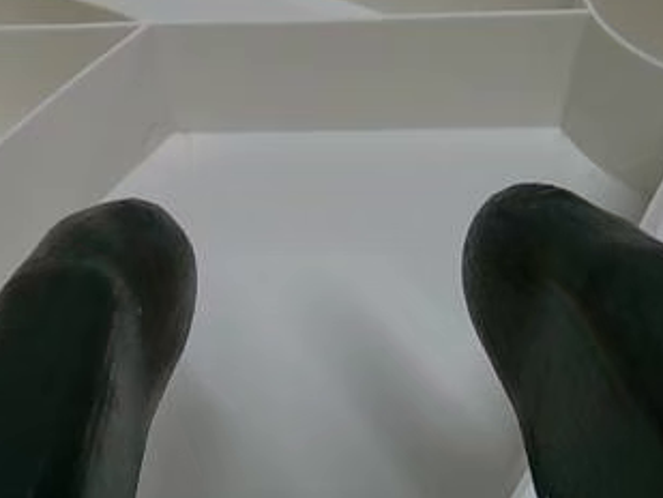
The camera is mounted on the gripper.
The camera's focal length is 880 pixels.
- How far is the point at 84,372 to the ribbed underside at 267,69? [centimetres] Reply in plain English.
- The straight-line distance between the point at 84,372 and the ribbed underside at 267,69 is 13.6 cm.
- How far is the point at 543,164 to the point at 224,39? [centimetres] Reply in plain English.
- The straight-line distance between the point at 543,164 and the point at 224,39 is 7.3 cm.
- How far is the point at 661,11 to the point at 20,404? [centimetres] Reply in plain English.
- The straight-line distance between the point at 661,11 and the point at 20,404 is 17.0 cm.
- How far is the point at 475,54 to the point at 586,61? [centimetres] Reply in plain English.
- The straight-line distance between the point at 475,54 and the point at 586,61 is 2.2 cm.
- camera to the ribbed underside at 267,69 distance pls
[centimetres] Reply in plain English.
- The ribbed underside at 267,69 has a depth from the camera of 19.0 cm.
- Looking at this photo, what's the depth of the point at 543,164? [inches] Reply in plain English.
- The z-distance from the camera to the point at 543,164 is 7.5 in.
